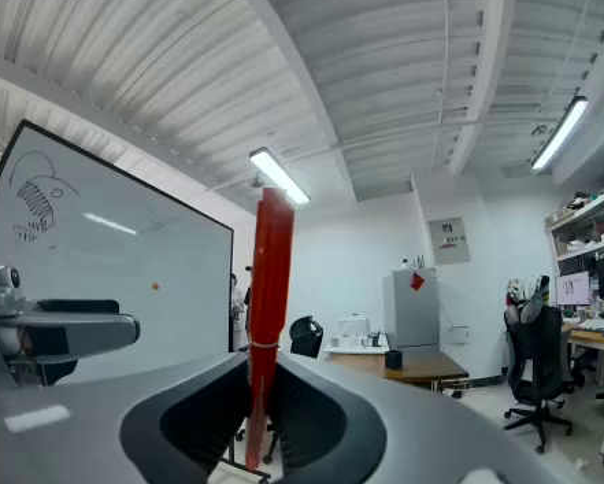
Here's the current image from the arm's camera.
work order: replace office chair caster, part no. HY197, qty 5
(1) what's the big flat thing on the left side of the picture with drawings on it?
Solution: a whiteboard
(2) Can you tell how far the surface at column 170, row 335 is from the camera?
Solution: About 0.67 meters
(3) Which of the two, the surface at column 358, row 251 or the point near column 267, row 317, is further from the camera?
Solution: The surface at column 358, row 251
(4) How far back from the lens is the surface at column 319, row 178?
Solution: About 2.84 meters
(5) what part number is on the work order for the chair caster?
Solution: HY197
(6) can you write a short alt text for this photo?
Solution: a gripper holds up a long, thin object in a white-walled workspace with a whiteboard and desks.
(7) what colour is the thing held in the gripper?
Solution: it's red.
